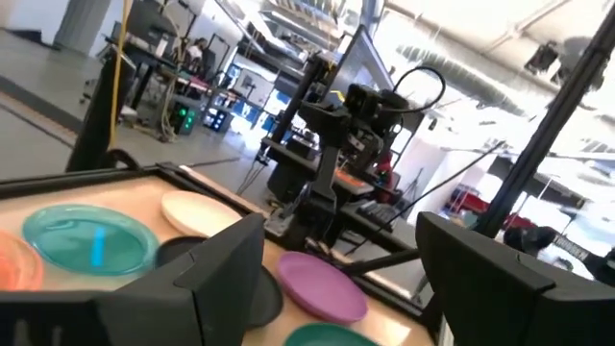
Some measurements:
To get my fingers lined up with the translucent blue plate located at (86, 238), which way and how far do I move sideways, in inches?
left 12.4
How far forward, along the gripper's axis, is the translucent blue plate located at (86, 238) from the tips of the jaws, in inches?
10.5
I'm the arm. In my wrist camera, how far is the translucent blue plate located at (86, 238) above or below where I'm pointing, in inches?
down 6.6
